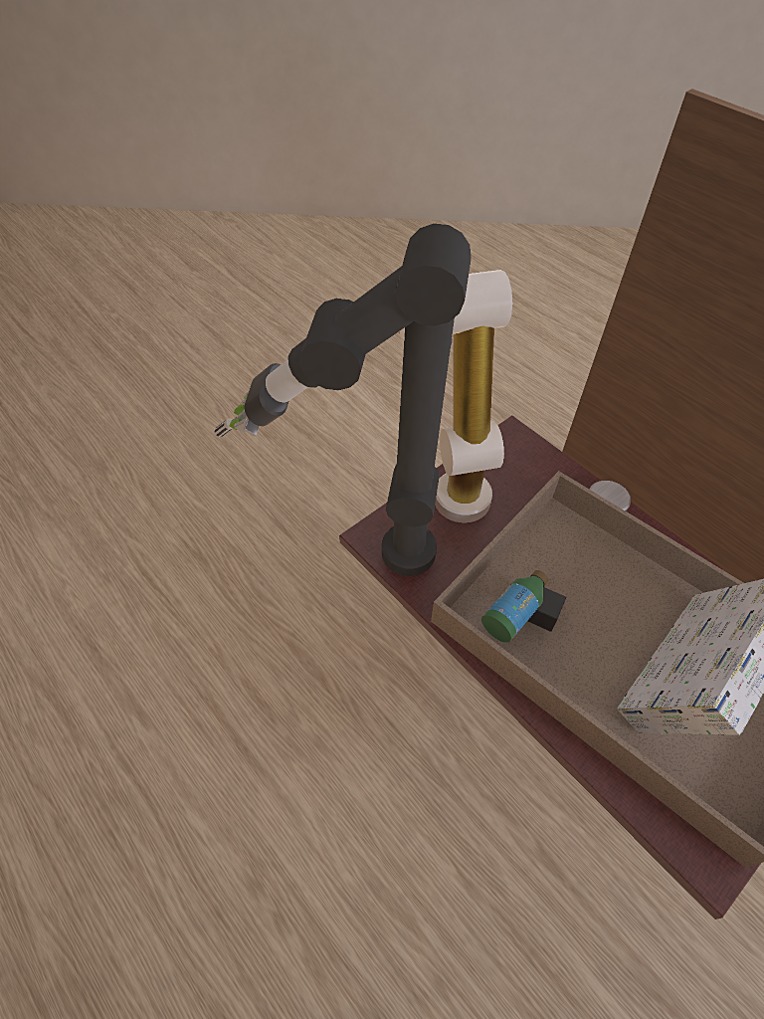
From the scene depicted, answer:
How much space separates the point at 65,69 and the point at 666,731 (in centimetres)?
344.1

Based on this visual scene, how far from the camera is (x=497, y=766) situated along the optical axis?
1.714m

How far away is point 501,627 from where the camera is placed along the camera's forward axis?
108.2 cm

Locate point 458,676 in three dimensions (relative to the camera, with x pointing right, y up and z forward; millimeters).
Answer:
(218, -477, 1861)

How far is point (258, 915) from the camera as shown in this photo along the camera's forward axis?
4.966ft

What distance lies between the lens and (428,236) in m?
0.762

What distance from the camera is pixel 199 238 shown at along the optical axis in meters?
3.181

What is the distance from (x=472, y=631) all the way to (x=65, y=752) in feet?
4.112

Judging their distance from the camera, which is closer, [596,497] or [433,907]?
[596,497]

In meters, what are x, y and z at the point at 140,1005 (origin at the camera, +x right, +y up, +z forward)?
(-0.524, -1.077, 1.413)

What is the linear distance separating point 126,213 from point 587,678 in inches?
128.93

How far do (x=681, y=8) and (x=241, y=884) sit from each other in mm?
3365

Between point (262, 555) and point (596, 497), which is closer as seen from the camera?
point (596, 497)

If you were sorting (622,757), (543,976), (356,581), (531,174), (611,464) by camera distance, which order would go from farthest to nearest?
(531,174)
(356,581)
(611,464)
(543,976)
(622,757)

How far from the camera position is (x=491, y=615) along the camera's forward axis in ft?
3.559

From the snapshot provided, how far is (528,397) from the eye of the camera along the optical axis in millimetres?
2537

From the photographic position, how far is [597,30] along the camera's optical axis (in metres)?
2.610

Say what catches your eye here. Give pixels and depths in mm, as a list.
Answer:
- box (704, 668): 981 mm
- bottle (515, 606): 1091 mm
